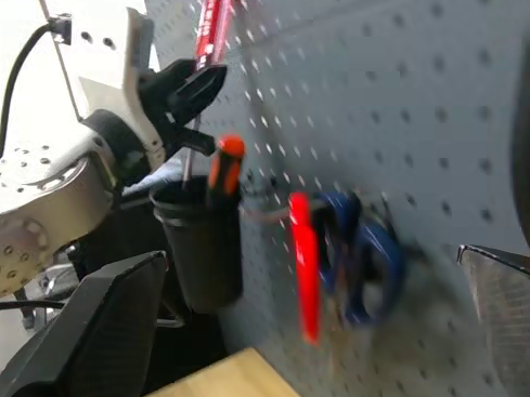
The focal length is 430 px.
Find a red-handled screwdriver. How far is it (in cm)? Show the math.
Pixel: (227, 162)
Endpoints: (218, 206), (232, 135)
Size in the image = √((232 − 218)² + (206 − 135)²) = 72 px
Real size ≈ 6.1 cm
Distance = focal length × real size / size in the image = 430 × 6.1 / 72 = 36.4 cm
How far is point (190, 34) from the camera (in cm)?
46.1
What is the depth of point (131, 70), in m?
0.26
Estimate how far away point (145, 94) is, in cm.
29.6
